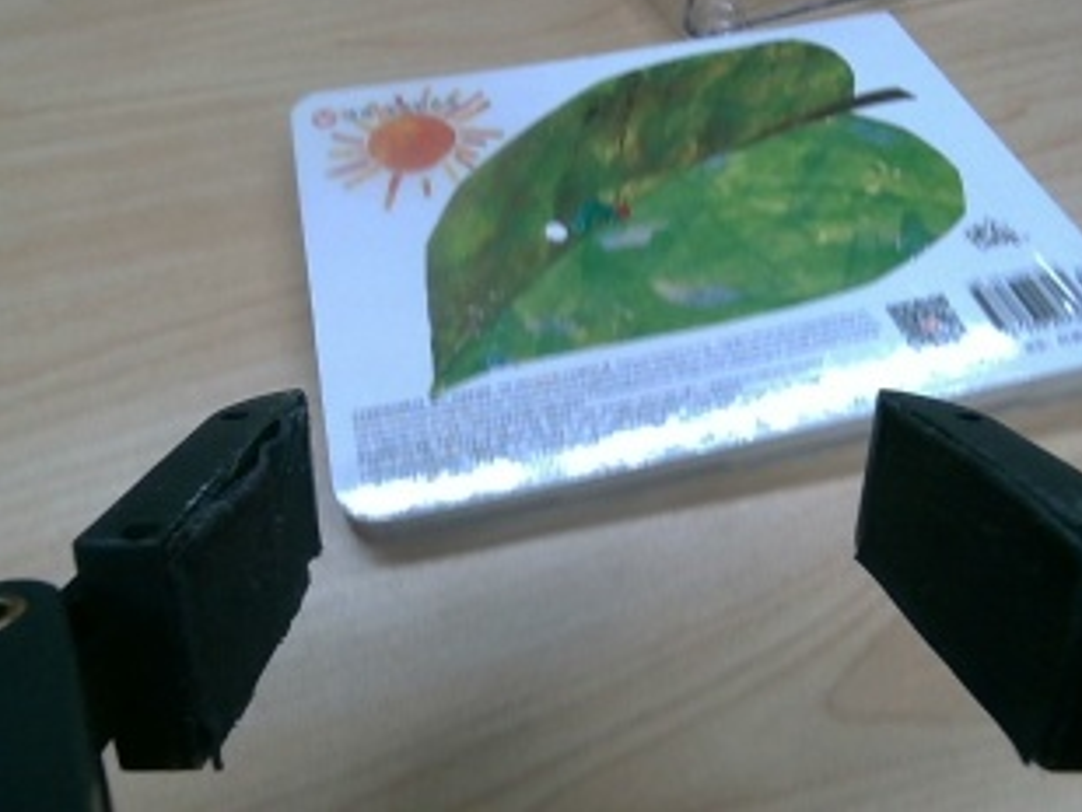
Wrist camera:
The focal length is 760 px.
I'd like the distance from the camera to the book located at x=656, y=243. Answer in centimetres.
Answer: Around 18.0 centimetres.
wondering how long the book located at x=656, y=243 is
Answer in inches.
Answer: It's about 7.2 inches long.
